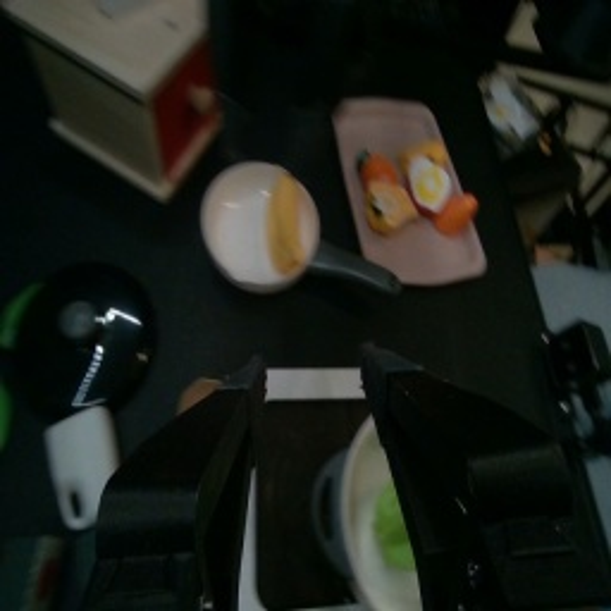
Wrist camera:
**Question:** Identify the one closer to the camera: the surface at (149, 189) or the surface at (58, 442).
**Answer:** The surface at (58, 442)

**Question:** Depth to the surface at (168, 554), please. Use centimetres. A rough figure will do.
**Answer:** 7 cm

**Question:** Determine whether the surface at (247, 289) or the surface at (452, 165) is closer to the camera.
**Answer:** The surface at (247, 289)

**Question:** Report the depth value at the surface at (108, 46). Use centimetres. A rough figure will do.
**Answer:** 33 cm

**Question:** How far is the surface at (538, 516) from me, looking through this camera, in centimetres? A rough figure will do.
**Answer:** 7 cm

